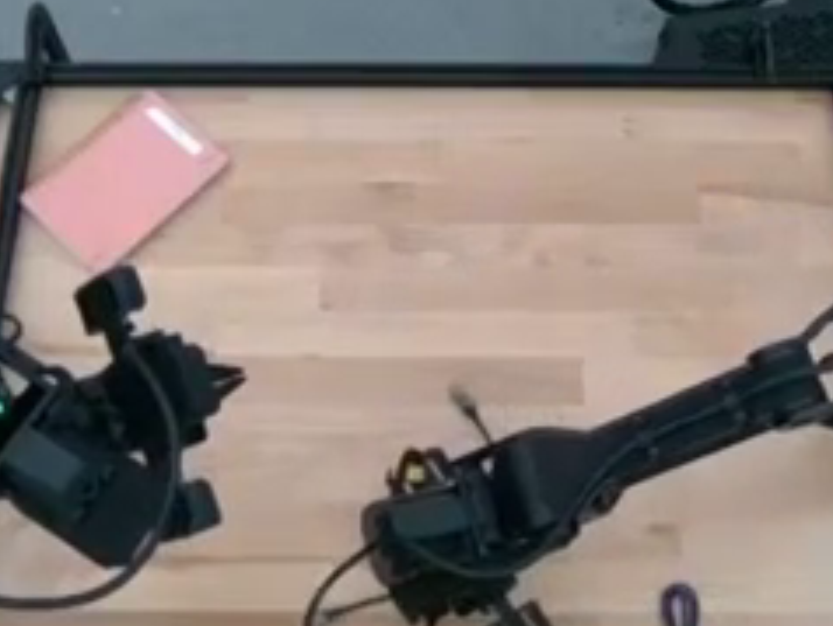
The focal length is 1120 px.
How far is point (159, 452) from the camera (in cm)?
73.3
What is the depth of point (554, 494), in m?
0.74
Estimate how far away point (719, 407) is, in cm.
70.1
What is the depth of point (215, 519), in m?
0.72
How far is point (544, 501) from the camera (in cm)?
74.5
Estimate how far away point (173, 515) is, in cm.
71.6
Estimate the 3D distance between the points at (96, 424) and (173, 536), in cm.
9.6
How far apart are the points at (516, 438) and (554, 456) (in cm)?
3.0
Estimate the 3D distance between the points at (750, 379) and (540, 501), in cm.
16.2
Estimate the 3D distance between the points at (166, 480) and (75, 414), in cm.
8.9
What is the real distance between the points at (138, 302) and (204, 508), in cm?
14.0
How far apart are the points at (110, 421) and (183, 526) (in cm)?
8.4
